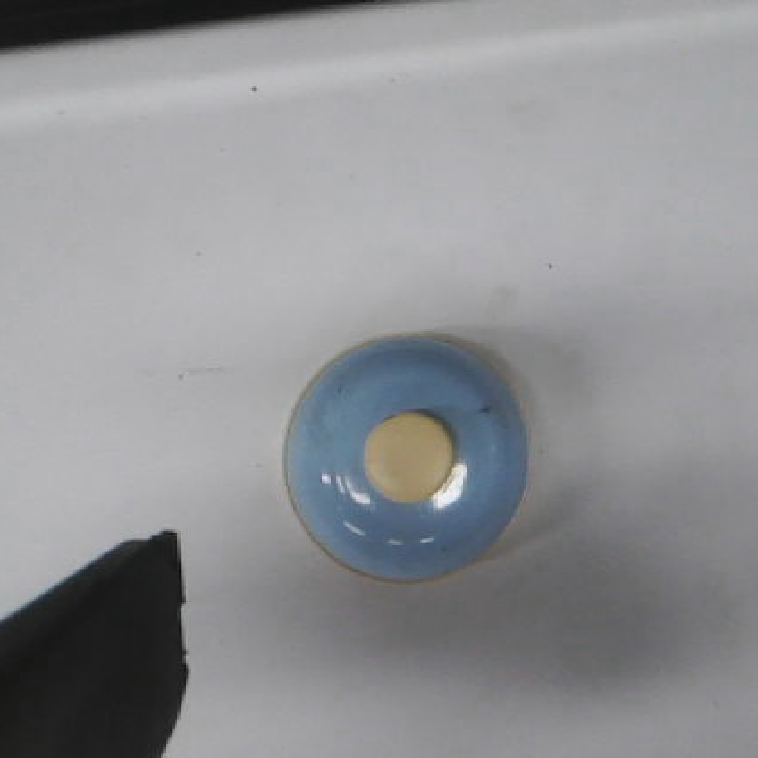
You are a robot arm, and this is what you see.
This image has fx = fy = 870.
<question>30 mm of clearance, enough for the bell? Write 1 for yes and 0 for no.</question>
<answer>0</answer>
<question>How much distance separates the camera from the bell? [millimetres] Roughly is fine.</question>
<answer>198 mm</answer>
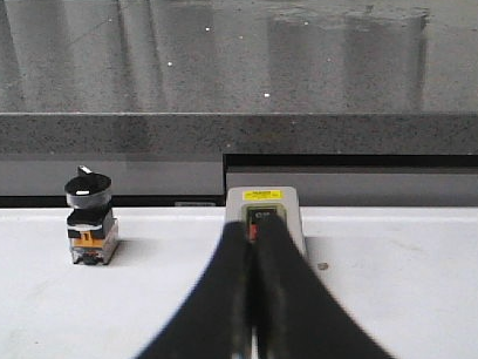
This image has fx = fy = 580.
<question>82 mm of clearance, enough for the black-knobbed switch? Write 1 for yes and 0 for no.</question>
<answer>1</answer>
<question>How much distance separates the camera from the black-knobbed switch? [millimetres] Roughly is fine.</question>
<answer>444 mm</answer>
